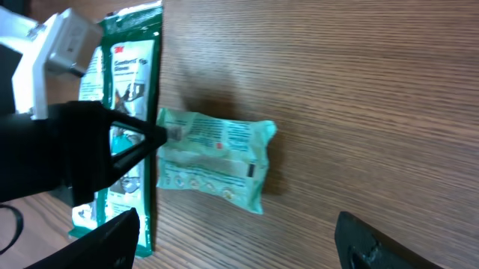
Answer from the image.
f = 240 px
The Euclidean distance from the gripper fingertips to the package at column 213, row 163 is 118 mm.
